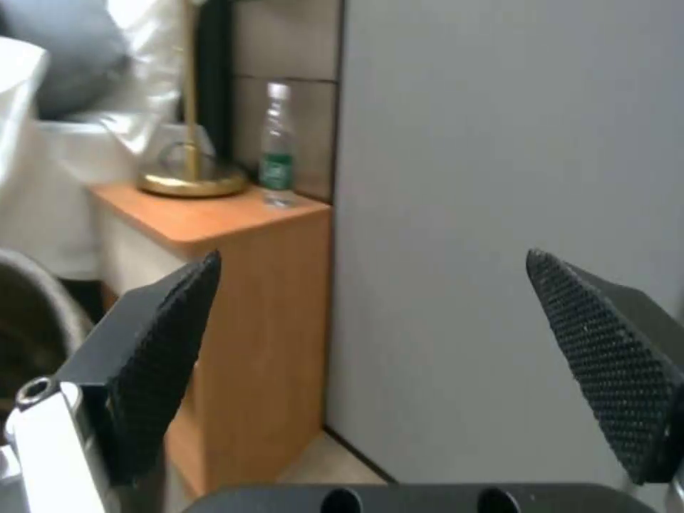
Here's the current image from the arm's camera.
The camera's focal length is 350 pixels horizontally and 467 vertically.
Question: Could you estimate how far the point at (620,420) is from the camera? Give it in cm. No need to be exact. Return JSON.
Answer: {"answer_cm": 8}

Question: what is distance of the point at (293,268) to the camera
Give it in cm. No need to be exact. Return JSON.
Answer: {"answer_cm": 66}

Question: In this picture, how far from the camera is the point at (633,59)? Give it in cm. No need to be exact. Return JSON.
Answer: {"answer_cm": 38}

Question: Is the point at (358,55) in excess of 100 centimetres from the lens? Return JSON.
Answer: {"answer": false}

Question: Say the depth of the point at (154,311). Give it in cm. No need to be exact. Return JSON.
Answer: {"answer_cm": 9}

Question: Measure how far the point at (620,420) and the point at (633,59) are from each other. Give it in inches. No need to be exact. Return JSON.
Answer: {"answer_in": 17}

